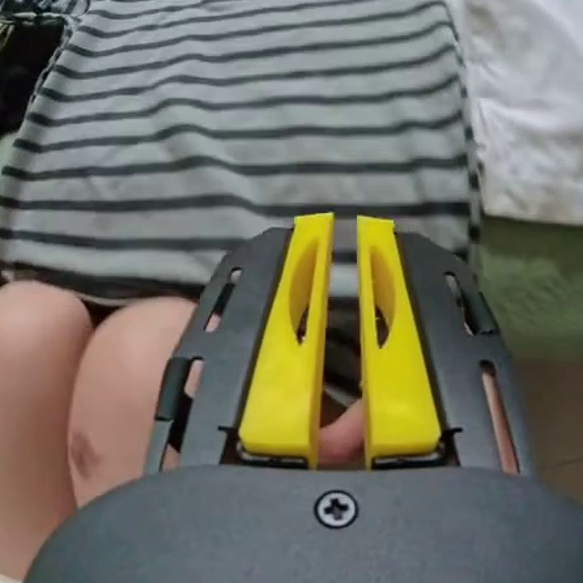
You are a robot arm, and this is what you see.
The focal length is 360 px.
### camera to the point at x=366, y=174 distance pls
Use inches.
10.6 in

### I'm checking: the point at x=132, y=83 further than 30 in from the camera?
nope

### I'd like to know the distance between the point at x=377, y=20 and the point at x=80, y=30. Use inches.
15.7 in

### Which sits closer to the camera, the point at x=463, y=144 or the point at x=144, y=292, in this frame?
the point at x=463, y=144

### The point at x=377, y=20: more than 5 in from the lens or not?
yep

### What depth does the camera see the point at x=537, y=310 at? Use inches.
10.1 in

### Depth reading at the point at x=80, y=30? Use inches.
14.7 in

